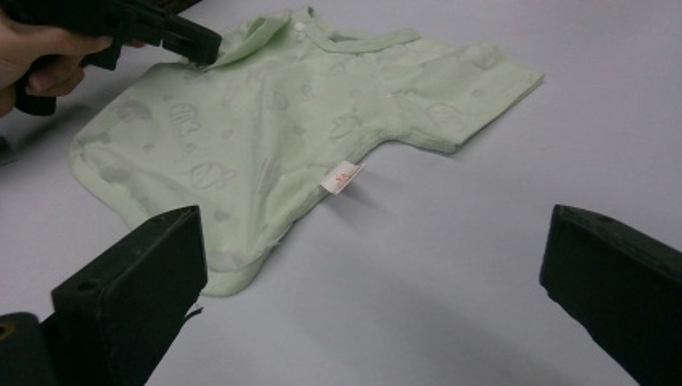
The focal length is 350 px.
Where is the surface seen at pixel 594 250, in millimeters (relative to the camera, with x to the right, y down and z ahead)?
(55, 12, 75)

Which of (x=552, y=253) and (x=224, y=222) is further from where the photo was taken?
(x=224, y=222)

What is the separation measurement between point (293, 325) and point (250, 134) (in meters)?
0.131

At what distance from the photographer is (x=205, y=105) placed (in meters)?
0.260

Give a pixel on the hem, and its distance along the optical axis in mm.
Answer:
[275,234], 175 mm

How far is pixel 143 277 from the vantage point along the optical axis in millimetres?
65

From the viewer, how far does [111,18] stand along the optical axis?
0.232 meters

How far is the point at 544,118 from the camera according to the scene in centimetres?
19.9

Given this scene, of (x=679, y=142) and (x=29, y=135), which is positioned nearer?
(x=679, y=142)

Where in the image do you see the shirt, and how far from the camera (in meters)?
(282, 121), 0.223 meters

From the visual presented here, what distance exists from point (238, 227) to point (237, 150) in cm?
6.1

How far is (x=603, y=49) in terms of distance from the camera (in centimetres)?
22.9

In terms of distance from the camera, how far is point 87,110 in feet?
0.942

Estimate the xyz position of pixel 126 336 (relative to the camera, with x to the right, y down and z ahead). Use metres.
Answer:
(-0.037, 0.025, 0.060)

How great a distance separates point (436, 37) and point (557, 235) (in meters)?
0.228

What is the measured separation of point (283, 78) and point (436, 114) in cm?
11.6

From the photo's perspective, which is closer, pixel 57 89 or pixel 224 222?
pixel 224 222

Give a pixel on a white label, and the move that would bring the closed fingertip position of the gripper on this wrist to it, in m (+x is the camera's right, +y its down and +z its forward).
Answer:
[341, 179], offset (-0.008, -0.013, 0.065)

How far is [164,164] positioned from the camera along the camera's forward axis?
226 mm

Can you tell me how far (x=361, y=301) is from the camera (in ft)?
0.488
